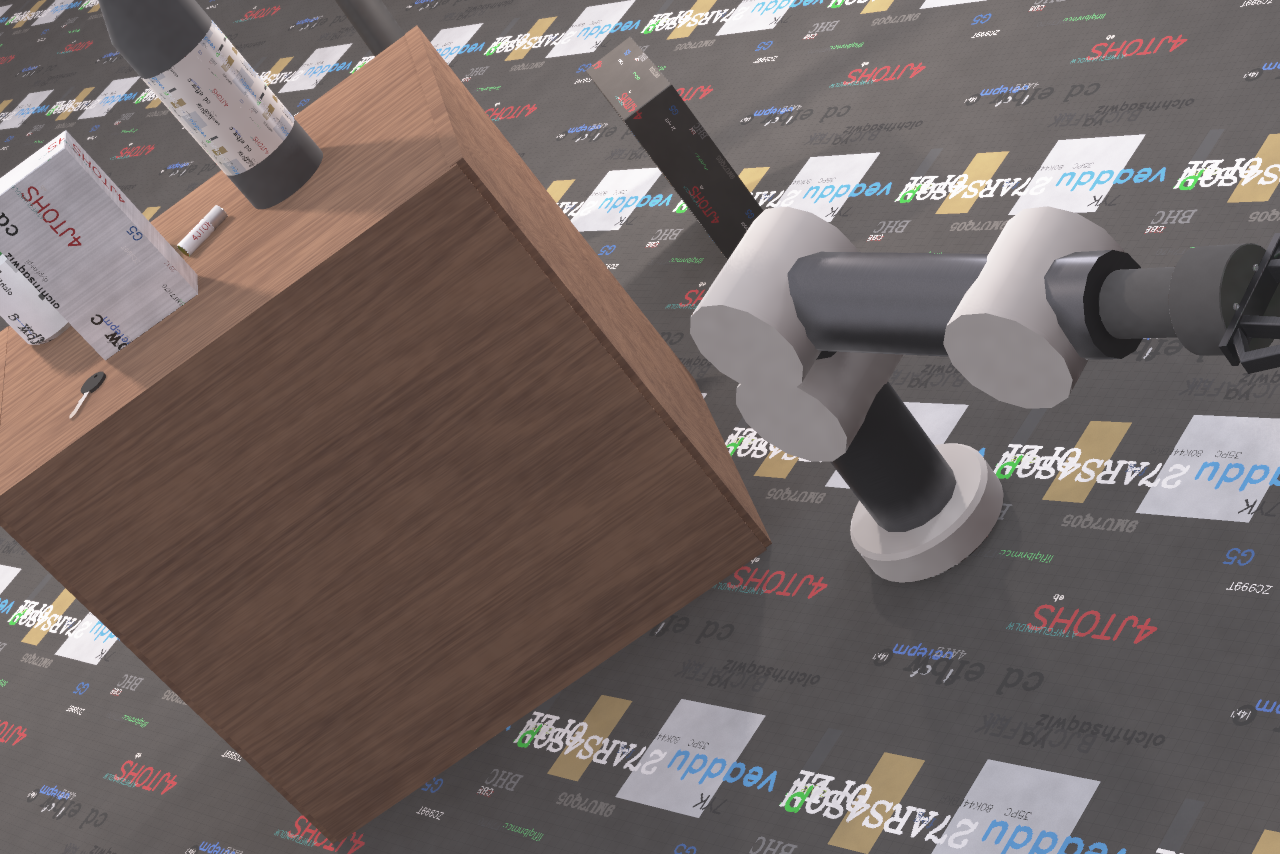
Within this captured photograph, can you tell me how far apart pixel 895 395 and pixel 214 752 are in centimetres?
87.6

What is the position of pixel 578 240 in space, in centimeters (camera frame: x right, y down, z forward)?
(-5.7, -17.4, 219.7)

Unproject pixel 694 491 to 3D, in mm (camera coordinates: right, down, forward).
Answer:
(47, 56, 2028)

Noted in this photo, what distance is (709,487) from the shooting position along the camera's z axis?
2.029 m

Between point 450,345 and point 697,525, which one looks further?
point 697,525

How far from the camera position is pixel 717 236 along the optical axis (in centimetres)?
241.4

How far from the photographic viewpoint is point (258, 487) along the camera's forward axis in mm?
1943

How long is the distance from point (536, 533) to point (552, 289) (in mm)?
230

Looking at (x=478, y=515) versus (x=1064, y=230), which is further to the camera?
(x=478, y=515)

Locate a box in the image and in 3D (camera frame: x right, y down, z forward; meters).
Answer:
(89, 247), at (-0.450, -0.147, 1.924)

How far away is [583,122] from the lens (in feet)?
9.651

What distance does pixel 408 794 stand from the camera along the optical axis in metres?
2.122

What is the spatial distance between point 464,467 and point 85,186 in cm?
38.4

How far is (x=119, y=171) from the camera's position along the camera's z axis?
3867mm

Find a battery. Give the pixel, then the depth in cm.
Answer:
(202, 230), 203.4 cm

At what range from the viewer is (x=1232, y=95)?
7.070ft

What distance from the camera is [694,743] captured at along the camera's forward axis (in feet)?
6.357

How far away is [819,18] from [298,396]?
1.084 metres

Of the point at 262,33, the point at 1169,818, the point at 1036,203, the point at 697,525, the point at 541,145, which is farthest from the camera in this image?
the point at 262,33
